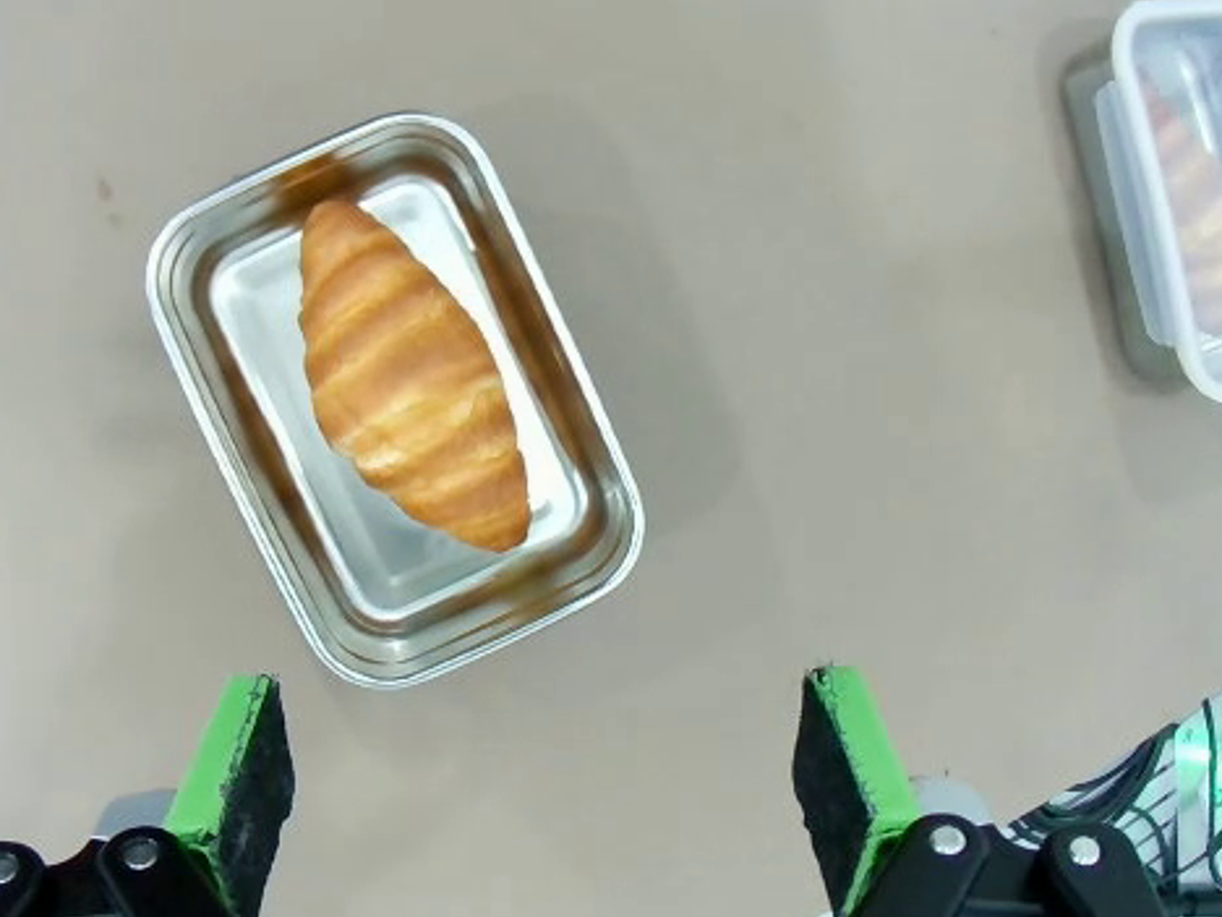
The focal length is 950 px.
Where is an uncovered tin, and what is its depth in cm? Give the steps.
Location: (265, 312)
Endpoints: (285, 160), (505, 643)
Apparent size = sqrt((505 - 285)^2 + (643 - 160)^2) = 531 px
True size ≈ 20.2 cm
Distance from the camera = focal length * true size / apparent size = 950 * 20.2 / 531 = 36.1 cm
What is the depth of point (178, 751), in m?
0.375
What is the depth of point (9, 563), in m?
0.361
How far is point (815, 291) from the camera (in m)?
0.385
